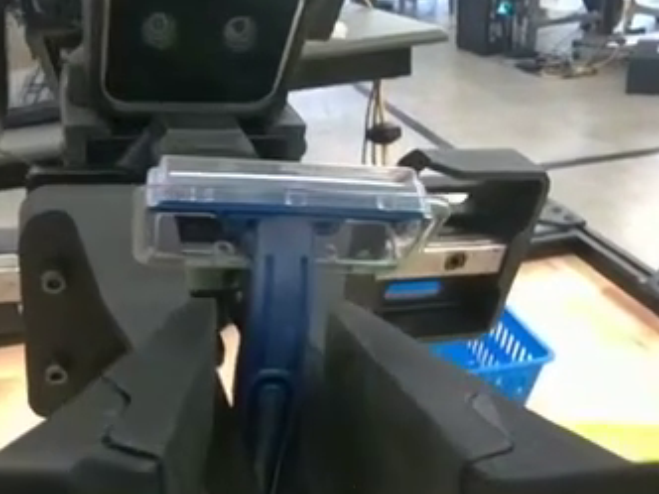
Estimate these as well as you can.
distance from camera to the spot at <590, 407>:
45 centimeters
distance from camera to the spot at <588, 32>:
461 centimeters
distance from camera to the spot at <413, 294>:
20 centimeters
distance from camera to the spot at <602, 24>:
458 centimeters
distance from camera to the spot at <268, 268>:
9 centimeters
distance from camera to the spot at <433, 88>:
437 centimeters
